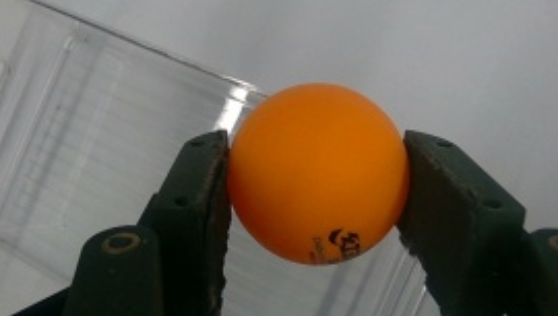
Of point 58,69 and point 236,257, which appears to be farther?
point 58,69

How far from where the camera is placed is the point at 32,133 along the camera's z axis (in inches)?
11.99

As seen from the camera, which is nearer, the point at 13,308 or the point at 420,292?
the point at 420,292

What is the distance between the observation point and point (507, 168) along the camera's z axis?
0.776 feet

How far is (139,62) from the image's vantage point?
28.7 cm

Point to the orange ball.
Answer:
(317, 172)

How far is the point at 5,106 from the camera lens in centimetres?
31.2

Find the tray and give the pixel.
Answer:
(36, 147)

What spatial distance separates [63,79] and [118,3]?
0.065 meters

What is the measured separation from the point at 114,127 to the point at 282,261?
0.451 ft

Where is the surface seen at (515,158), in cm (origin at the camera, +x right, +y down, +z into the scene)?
(12.4, 0.0, 23.6)

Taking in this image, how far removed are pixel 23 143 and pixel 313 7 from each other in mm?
217

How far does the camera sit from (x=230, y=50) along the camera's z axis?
275mm

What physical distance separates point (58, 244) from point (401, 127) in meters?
0.231

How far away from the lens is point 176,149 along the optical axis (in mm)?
278

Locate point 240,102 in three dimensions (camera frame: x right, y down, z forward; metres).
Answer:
(-0.023, -0.034, 0.271)

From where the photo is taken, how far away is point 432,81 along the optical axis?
0.809 feet

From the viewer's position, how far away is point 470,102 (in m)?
0.242

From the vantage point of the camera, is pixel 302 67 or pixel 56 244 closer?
pixel 302 67
